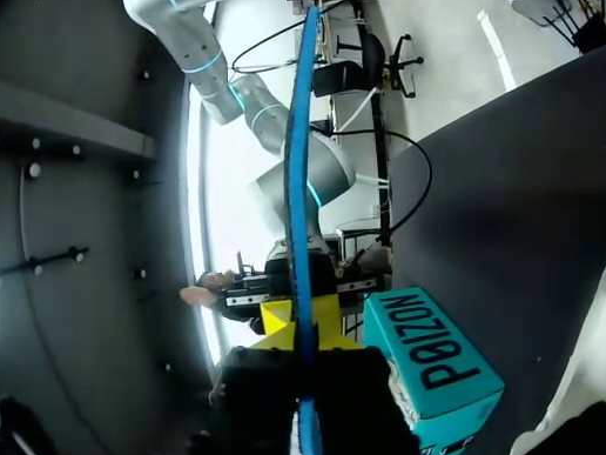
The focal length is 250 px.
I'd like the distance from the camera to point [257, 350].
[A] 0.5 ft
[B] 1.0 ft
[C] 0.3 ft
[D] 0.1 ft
C

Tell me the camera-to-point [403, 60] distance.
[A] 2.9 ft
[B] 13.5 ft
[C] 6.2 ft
C

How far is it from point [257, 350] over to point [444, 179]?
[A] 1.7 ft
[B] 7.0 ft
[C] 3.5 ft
A

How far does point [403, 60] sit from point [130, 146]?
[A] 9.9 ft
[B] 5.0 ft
A

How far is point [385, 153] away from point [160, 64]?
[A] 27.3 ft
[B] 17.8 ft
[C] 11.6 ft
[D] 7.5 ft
C

